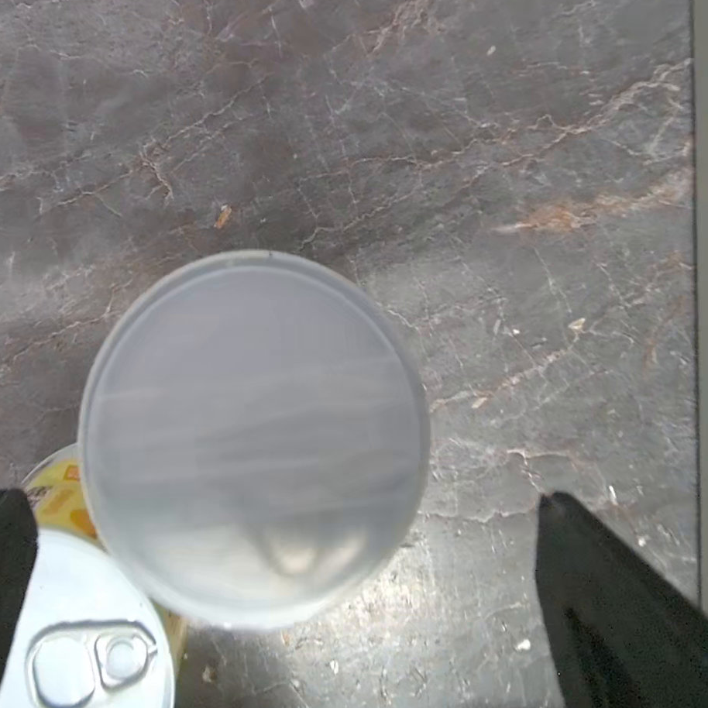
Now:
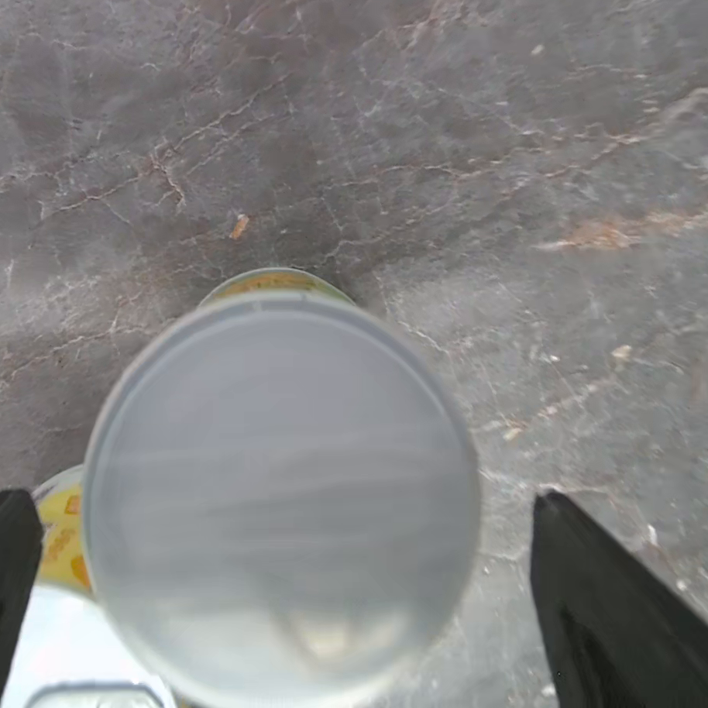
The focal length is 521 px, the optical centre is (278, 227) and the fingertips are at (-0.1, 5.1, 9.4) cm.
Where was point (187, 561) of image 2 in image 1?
[173, 487]
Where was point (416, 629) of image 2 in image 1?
[374, 544]
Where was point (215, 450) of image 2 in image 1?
[195, 388]
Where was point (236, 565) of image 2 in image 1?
[215, 489]
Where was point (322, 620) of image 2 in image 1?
[293, 537]
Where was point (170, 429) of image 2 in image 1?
[156, 373]
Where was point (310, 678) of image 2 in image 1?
[282, 589]
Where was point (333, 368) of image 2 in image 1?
[295, 314]
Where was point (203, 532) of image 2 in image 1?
[185, 460]
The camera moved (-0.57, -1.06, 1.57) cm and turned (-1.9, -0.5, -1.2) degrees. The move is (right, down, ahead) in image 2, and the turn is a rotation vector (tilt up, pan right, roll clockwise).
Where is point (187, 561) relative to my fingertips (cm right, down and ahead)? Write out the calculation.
In image 1: (173, 487)
Lens distortion: small
With the camera's turn undone = (173, 487) rotated by (1.9, 0.5, 1.2) degrees = (174, 463)
Parallax in y = 463 - 561 = -98 px
Pixels from centre = 463 - 227 = 236 px
Depth = (focal length * move down - pixels from centre * move ahead) / parallax = (521 * (-1.06) - 236 * 1.57) / (-98) = (-552.26 - 370.52) / (-98) = -922.78 / (-98) = 9.4 cm
Right of the camera ~ -1.7 cm
Down from the camera ~ 5.7 cm
Offset = (right, down, depth) - fingertips = (-1.7, 5.7, 9.4) - (-0.1, 5.1, 9.4) = (-1.6, 0.6, 0.0) cm
Between the fingers? yes
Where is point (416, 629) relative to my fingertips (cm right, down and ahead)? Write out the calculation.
In image 1: (374, 544)
Lens distortion: small
With the camera's turn undone = (374, 544) rotated by (1.9, 0.5, 1.2) degrees = (370, 523)
Parallax in y = 523 - 629 = -106 px
Pixels from centre = 523 - 227 = 296 px
Depth = (focal length * move down - pixels from centre * move ahead) / parallax = (521 * (-1.06) - 296 * 1.57) / (-106) = (-552.26 - 464.72) / (-106) = -1016.98 / (-106) = 9.6 cm
Right of the camera ~ 2.5 cm
Down from the camera ~ 7.0 cm
Offset = (right, down, depth) - fingertips = (2.5, 7.0, 9.6) - (-0.1, 5.1, 9.4) = (2.6, 1.9, 0.2) cm
Between the fingers? maybe
